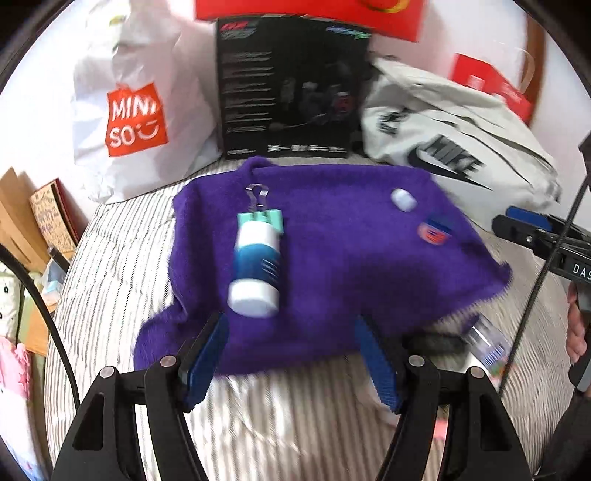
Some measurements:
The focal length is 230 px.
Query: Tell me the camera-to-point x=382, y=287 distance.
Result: roughly 0.203m
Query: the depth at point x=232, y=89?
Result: roughly 0.238m
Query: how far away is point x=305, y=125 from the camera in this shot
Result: roughly 0.302m
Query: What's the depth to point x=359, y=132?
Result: roughly 0.343m
